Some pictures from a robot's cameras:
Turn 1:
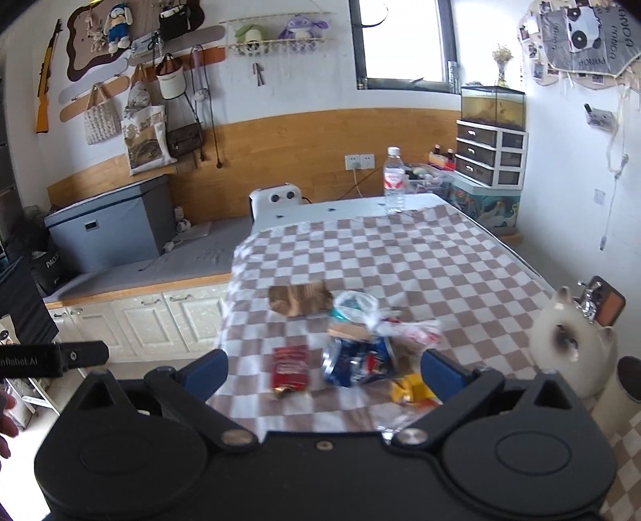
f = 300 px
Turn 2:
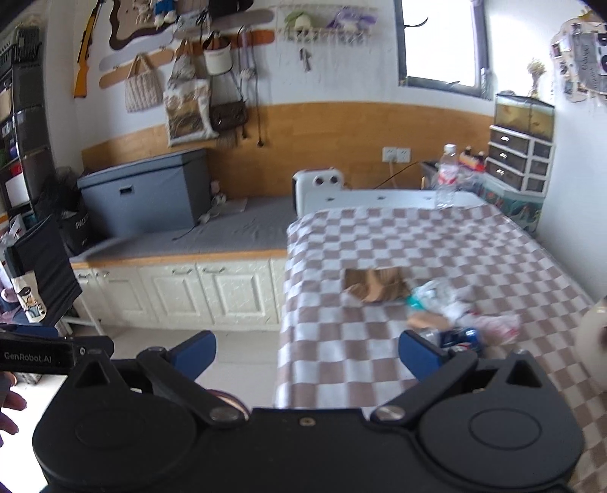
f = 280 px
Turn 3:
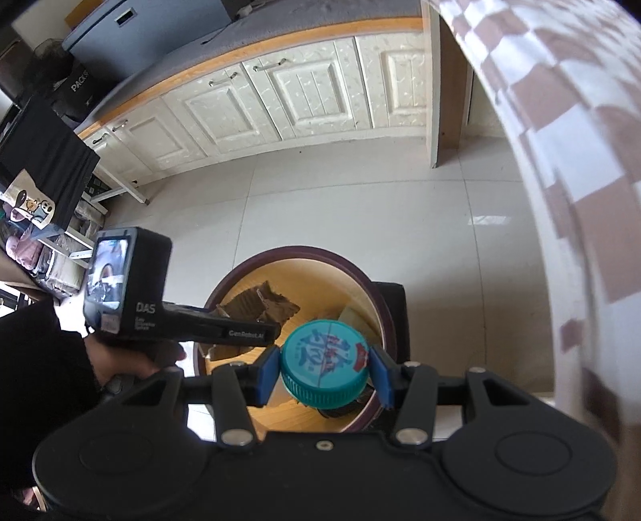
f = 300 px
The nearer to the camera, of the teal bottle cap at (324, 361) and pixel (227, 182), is the teal bottle cap at (324, 361).
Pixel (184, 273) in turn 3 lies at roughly 1025 millimeters from the camera.
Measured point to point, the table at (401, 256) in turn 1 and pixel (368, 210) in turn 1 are 328 millimeters apart.
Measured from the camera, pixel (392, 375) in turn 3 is 100 millimeters away.
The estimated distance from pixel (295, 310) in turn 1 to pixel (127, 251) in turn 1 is 1220 millimeters.
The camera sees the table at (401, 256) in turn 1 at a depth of 687 millimeters.
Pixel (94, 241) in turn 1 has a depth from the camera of 1189 millimeters.
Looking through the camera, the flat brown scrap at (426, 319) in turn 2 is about 423 millimeters away.
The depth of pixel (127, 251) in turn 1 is 1253 millimeters.
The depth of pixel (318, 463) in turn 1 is 49 millimeters.
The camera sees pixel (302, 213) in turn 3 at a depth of 980 millimeters.
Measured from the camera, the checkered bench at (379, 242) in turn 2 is 665 millimeters away.
